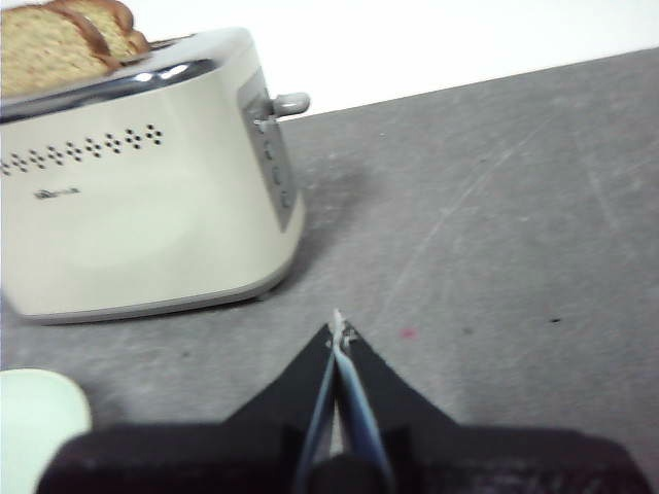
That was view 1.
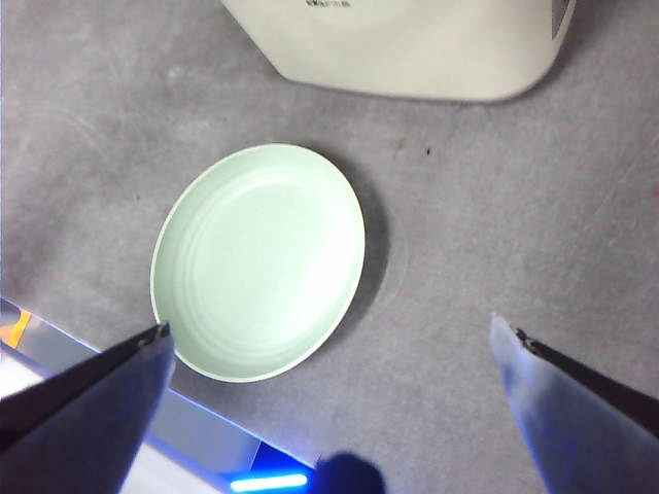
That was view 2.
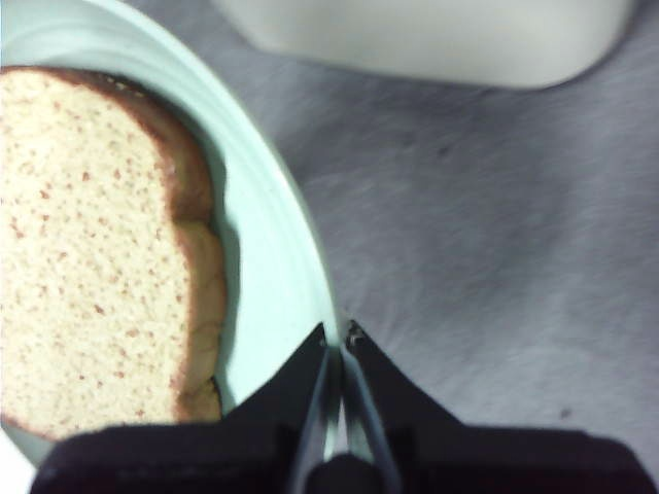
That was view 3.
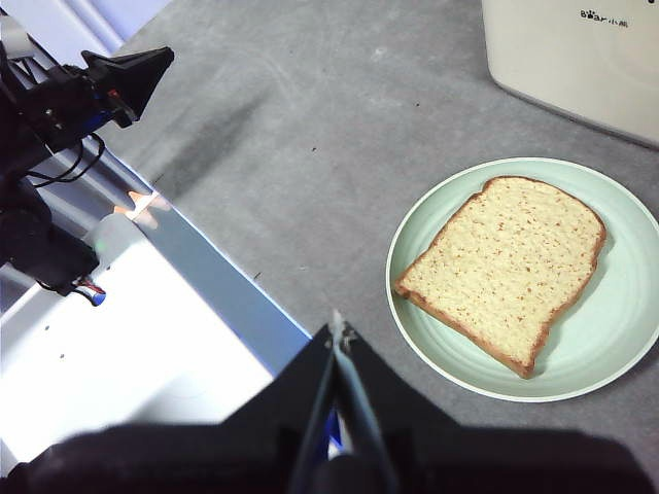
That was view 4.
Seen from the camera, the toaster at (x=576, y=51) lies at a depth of 34.2 centimeters.
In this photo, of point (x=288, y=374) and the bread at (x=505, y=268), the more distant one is the bread at (x=505, y=268).
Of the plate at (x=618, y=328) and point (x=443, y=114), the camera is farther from point (x=443, y=114).
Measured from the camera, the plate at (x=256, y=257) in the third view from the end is 39.5 centimeters away.
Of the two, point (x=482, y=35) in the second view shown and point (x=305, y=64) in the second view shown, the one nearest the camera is point (x=482, y=35) in the second view shown.
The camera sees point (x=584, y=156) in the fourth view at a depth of 39.8 centimeters.
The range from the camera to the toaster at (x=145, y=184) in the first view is 29.9 centimeters.
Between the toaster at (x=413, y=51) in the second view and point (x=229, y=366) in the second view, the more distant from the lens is point (x=229, y=366) in the second view.
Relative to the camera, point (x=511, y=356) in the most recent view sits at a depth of 32.2 centimeters.
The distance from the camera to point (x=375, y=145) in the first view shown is 59.0 centimeters.
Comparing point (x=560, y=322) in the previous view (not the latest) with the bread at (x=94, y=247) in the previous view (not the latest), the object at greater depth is point (x=560, y=322) in the previous view (not the latest).
